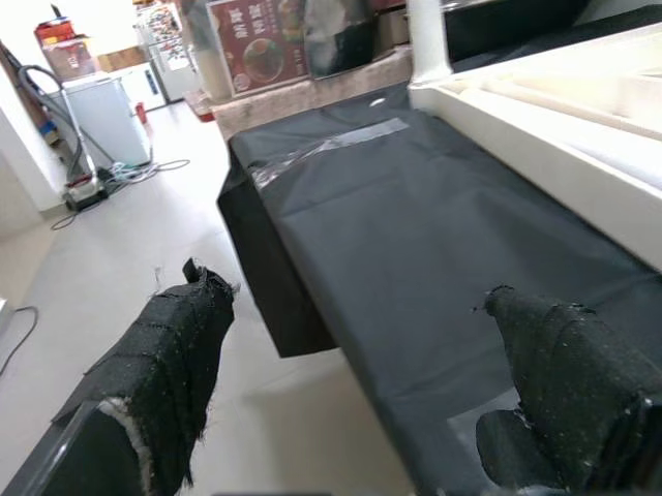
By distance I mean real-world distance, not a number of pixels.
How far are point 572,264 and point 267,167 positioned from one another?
0.326m

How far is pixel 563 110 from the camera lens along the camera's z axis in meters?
0.355

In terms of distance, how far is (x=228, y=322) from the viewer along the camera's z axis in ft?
0.342

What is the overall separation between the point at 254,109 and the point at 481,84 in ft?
1.974

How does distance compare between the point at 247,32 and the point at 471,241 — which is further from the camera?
the point at 247,32

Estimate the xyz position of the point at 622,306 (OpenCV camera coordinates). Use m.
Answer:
(0.126, 0.025, 0.186)

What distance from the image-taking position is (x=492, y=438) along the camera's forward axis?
0.293 feet

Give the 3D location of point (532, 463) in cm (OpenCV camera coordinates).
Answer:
(3.7, 4.1, 8.0)

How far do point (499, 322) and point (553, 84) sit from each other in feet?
1.387

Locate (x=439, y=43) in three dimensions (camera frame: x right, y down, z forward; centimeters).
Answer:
(11.9, -23.8, 48.6)

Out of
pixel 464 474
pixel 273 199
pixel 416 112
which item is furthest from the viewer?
pixel 416 112

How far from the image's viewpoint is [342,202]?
0.344 meters

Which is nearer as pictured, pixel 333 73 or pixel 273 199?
pixel 273 199

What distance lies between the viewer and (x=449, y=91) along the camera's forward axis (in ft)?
1.524

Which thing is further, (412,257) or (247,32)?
(247,32)

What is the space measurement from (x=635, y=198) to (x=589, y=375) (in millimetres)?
197

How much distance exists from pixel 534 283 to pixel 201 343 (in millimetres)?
177

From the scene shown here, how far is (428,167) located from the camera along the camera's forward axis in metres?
0.359

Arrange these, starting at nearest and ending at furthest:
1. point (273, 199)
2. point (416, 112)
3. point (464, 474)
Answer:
point (464, 474) < point (273, 199) < point (416, 112)

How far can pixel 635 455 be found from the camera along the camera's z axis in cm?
6.2

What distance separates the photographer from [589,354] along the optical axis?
0.227 feet

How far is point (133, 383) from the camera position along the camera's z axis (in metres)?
0.063

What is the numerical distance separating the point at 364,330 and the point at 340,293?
0.118 feet
